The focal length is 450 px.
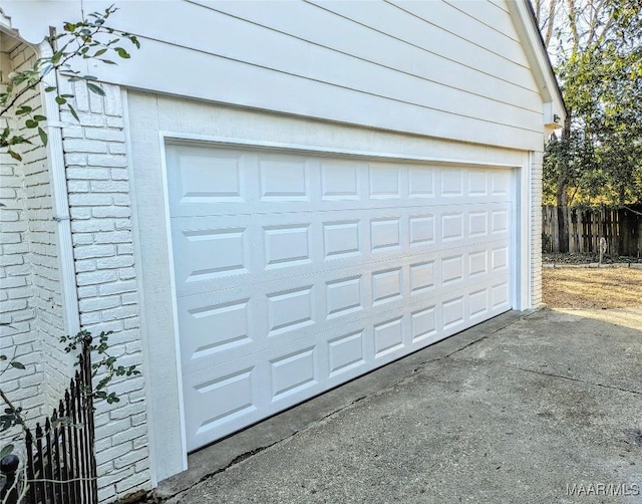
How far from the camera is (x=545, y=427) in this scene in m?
3.30

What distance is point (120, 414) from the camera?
2.56 metres

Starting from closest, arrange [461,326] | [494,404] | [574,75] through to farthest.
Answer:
[494,404]
[461,326]
[574,75]

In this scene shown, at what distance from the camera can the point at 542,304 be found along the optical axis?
7.23 meters

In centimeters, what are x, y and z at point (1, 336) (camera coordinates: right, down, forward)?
(-188, 50, 263)

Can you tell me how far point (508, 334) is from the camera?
18.6ft

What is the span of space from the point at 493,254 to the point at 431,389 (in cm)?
305

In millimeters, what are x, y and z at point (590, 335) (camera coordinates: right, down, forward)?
(3316, 1031, 5500)

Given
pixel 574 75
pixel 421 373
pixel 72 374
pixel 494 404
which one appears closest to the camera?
pixel 72 374

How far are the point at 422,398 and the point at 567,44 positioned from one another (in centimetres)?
1183

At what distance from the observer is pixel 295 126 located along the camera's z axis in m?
3.59

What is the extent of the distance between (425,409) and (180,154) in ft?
8.98

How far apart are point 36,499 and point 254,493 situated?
150cm

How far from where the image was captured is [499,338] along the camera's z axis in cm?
554

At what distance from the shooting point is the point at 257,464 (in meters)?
2.97

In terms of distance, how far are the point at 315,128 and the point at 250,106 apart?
73cm

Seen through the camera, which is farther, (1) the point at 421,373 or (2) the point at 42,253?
(1) the point at 421,373

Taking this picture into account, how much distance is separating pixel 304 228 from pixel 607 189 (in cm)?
1094

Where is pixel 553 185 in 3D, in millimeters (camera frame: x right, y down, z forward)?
(6790, -1950, 13062)

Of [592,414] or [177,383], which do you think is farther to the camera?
[592,414]

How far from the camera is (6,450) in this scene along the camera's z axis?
120 centimetres

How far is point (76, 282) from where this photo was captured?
93.9 inches

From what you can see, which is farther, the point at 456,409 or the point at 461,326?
the point at 461,326
